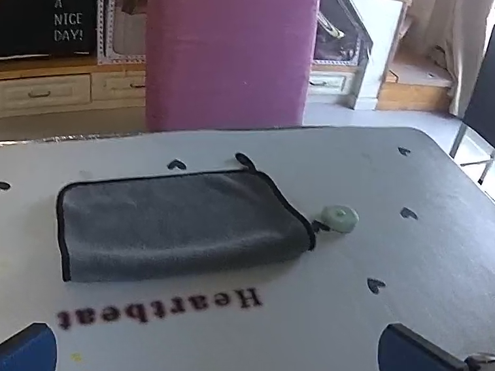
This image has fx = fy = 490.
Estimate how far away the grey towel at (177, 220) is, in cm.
63.7
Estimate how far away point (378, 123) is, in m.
2.646
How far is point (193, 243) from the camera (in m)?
0.582
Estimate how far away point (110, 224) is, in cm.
59.1
